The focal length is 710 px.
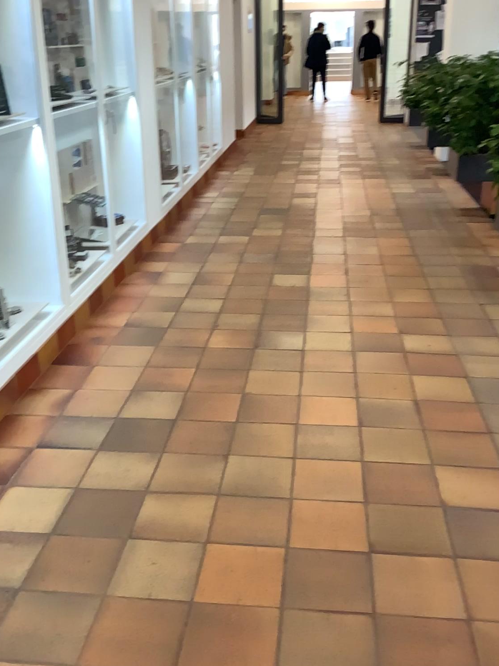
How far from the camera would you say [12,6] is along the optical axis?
3241 mm

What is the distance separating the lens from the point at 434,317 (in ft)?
13.0

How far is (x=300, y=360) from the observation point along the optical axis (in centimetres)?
347

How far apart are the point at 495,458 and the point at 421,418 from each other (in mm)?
371

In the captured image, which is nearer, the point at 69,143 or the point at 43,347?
the point at 43,347

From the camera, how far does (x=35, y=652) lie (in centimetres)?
189

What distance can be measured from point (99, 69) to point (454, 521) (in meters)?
3.71

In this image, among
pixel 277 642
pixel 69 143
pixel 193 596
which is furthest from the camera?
pixel 69 143

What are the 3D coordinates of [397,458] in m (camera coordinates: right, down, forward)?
(0.55, 0.47, 2.68)

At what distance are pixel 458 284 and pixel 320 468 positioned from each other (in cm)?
225

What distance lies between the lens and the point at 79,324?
3.96m

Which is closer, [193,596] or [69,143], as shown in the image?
[193,596]

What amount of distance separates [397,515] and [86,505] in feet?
3.43

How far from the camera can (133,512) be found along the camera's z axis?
243 cm

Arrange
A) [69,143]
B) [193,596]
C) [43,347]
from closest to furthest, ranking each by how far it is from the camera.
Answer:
1. [193,596]
2. [43,347]
3. [69,143]

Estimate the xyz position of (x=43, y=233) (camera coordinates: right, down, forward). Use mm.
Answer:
(-1067, -512, 3655)

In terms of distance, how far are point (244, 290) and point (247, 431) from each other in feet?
5.51

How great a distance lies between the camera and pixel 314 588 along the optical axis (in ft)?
6.81

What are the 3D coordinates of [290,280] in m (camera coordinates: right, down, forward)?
(0.27, -0.34, 4.58)

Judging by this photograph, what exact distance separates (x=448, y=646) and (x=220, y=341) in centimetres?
209

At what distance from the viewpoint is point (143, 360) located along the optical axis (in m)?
3.50

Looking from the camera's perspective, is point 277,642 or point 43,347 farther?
point 43,347

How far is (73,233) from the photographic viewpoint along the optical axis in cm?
465
